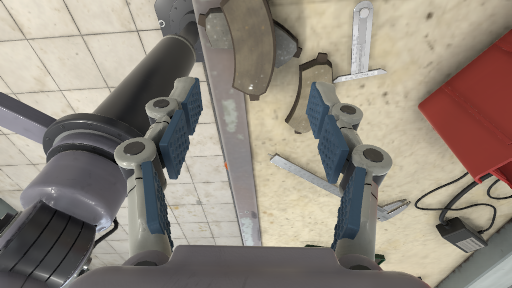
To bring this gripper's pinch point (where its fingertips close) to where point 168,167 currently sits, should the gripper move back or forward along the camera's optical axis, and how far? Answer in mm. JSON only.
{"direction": "back", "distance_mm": 33}

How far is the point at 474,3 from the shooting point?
239 millimetres

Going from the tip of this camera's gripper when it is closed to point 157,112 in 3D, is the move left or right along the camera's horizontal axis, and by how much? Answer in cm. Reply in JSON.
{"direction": "left", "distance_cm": 4.5}

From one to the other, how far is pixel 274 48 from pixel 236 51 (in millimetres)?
36

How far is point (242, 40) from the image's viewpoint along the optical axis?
0.22 metres

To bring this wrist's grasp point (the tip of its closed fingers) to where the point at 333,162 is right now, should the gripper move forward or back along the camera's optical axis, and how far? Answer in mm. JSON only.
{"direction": "back", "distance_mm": 32}

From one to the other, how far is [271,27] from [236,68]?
0.05 meters

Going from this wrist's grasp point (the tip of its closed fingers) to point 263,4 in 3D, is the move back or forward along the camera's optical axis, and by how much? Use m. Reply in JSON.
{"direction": "forward", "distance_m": 0.065}

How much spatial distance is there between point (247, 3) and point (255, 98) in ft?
0.30

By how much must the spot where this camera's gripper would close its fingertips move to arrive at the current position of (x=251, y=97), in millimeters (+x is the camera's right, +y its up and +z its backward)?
(-4, 30, -125)

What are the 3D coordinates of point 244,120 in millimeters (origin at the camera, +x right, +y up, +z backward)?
(-16, 32, -333)

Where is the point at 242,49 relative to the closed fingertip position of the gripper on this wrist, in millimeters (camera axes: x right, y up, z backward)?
(-12, 69, -89)

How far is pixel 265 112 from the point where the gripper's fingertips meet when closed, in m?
0.19

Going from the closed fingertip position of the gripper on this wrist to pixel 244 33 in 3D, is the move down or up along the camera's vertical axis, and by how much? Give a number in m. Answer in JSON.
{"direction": "up", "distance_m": 0.080}

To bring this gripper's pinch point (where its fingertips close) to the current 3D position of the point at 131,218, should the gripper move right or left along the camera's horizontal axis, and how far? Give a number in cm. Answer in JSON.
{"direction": "left", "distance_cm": 4.0}

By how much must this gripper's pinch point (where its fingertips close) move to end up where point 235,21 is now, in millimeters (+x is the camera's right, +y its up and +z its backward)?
(-17, 87, -73)

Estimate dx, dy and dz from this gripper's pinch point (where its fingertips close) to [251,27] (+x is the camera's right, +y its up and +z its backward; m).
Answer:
(-0.003, 0.083, -0.076)

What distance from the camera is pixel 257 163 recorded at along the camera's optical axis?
0.39 m

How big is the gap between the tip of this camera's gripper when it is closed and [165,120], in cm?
5.1

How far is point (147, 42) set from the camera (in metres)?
1.14
